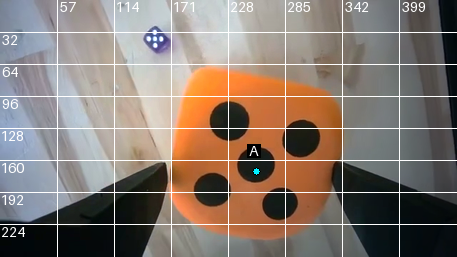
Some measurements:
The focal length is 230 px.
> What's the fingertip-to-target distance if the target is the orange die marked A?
roughly 0.011m
